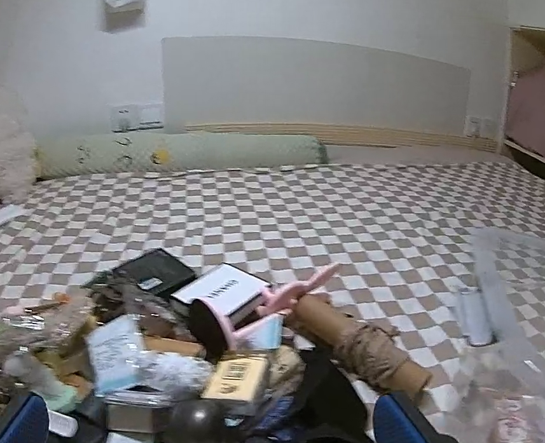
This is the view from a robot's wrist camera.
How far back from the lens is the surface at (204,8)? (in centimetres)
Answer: about 108.8 centimetres
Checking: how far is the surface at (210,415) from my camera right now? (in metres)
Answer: about 0.328 metres
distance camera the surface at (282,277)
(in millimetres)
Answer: about 646 millimetres
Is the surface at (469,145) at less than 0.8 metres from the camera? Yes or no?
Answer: no
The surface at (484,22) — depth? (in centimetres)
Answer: about 128.5 centimetres
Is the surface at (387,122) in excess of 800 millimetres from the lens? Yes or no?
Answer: yes
